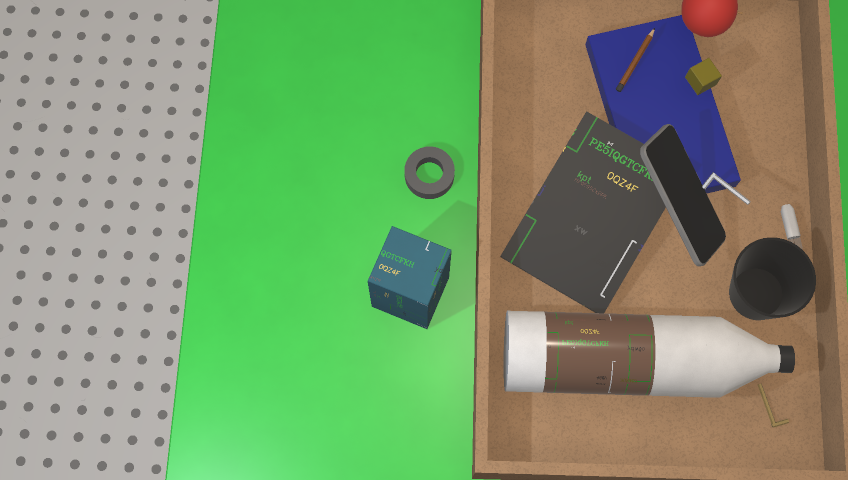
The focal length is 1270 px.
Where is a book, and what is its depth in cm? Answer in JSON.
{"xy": [589, 216], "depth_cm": 143.7}
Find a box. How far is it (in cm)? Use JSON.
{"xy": [409, 277], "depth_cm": 132.7}
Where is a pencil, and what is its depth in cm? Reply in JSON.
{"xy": [635, 61], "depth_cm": 148.2}
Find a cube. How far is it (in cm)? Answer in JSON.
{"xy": [703, 76], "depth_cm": 146.1}
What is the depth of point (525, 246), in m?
1.436
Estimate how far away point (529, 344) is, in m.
1.342
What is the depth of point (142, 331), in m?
2.131
